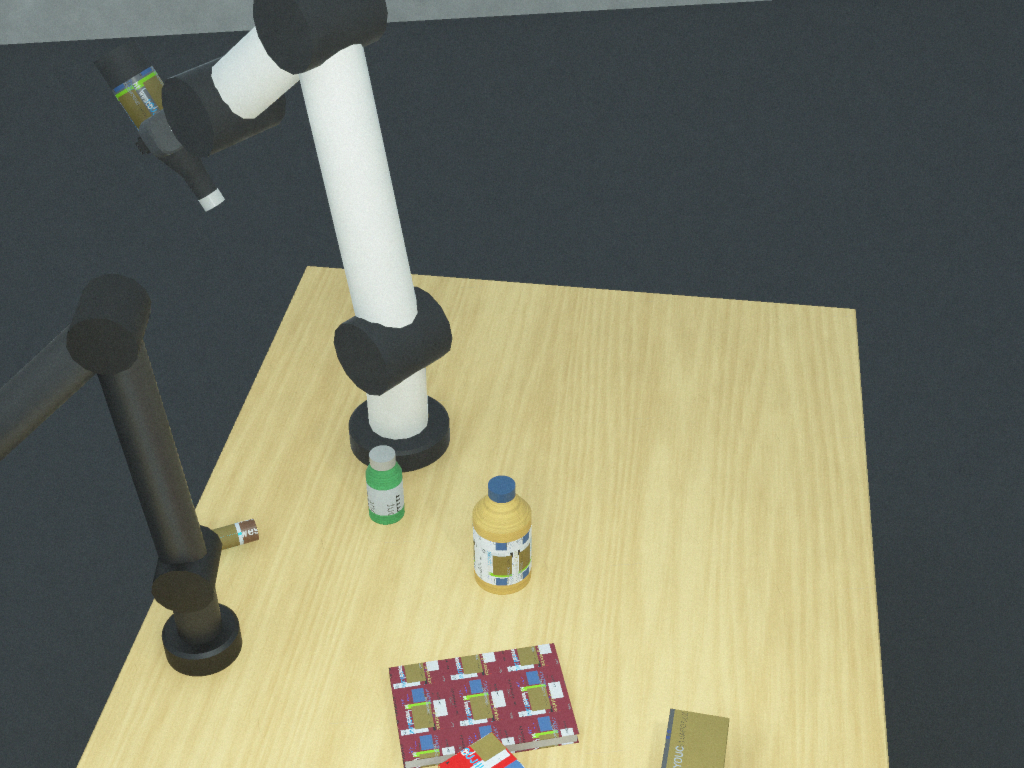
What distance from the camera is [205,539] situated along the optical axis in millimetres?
1453

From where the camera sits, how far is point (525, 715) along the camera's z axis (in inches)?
56.85

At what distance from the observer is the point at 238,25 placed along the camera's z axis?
4.15 m

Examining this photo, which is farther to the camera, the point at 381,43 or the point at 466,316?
the point at 381,43

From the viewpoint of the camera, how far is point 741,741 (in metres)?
1.44

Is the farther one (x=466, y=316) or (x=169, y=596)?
(x=466, y=316)

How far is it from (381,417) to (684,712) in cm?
55.9

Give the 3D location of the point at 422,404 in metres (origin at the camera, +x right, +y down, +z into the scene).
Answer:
(-0.109, 0.025, 1.739)

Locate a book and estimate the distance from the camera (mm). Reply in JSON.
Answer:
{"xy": [481, 704], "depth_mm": 1455}

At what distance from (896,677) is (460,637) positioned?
3.305ft

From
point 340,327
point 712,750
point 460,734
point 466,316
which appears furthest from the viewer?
point 466,316

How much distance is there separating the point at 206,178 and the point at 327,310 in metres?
0.27

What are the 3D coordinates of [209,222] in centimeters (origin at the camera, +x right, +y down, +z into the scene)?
(-70.9, -37.8, 334.4)

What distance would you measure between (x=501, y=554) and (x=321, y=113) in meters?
0.51

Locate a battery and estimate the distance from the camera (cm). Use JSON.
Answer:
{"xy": [237, 533], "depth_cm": 163.9}

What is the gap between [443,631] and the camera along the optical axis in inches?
61.09

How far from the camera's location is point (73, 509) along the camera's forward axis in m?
2.58

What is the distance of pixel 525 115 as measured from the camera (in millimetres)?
3748

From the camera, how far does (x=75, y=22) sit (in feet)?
13.39
